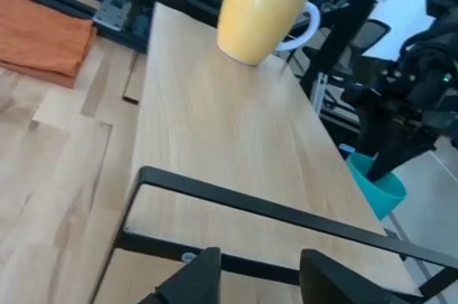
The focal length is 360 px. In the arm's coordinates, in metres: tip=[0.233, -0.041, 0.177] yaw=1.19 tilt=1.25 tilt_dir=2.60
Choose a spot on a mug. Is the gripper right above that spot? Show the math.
Mug: at (256, 17)
Where the gripper would land: below the picture
Gap right in the picture ~ 0.026 m
Gap up in the picture ~ 0.367 m
Picture right, in the arm's axes = (cos(yaw), sin(yaw)) = (cos(1.19), sin(1.19)) = (0.372, 0.928)
Picture up, in the arm's axes = (-sin(yaw), cos(yaw)) = (-0.928, 0.372)
Move = gap right * picture right + gap up * picture up = 0.026 * (0.372, 0.928) + 0.367 * (-0.928, 0.372) = (-0.331, 0.161) m
New position = tip + move = (0.233, -0.041) + (-0.331, 0.161) = (-0.098, 0.120) m
Distance to move = sqrt((-0.331)**2 + 0.161**2) = 0.368 m
Lined up (within 0.02 m)? 0.368 >= 0.02, so no
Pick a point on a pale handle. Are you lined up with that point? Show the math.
Pale handle: at (295, 44)
Where the gripper would land: below the picture
Gap right in the picture ~ 0.086 m
Gap up in the picture ~ 0.389 m
Picture right, in the arm's axes = (cos(yaw), sin(yaw)) = (cos(1.19), sin(1.19)) = (0.372, 0.928)
Picture up, in the arm's axes = (-sin(yaw), cos(yaw)) = (-0.928, 0.372)
Move = gap right * picture right + gap up * picture up = 0.086 * (0.372, 0.928) + 0.389 * (-0.928, 0.372) = (-0.329, 0.225) m
New position = tip + move = (0.233, -0.041) + (-0.329, 0.225) = (-0.096, 0.184) m
Distance to move = sqrt((-0.329)**2 + 0.225**2) = 0.399 m
Lined up (within 0.02 m)? 0.399 >= 0.02, so no
